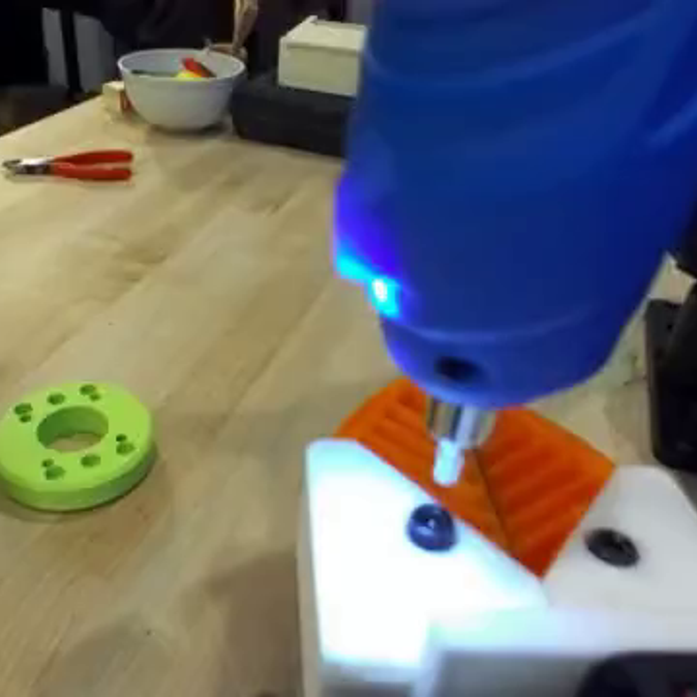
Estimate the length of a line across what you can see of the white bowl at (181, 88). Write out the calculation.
Actual size ≈ 12.8 cm
Opposite edges: (124, 90), (233, 90)
Apparent size = 233 - 124 = 109 px
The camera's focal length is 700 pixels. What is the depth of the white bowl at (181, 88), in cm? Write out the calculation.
Distance from the camera = focal length × actual size / apparent size = 700 × 12.8 / 109 = 82.2 cm
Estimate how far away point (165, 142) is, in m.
0.834
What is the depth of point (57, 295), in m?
0.541
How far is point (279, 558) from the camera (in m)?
0.348
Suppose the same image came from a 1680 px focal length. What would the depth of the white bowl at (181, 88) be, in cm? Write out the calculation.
Distance from the camera = focal length × actual size / apparent size = 1680 × 12.8 / 109 = 197.3 cm
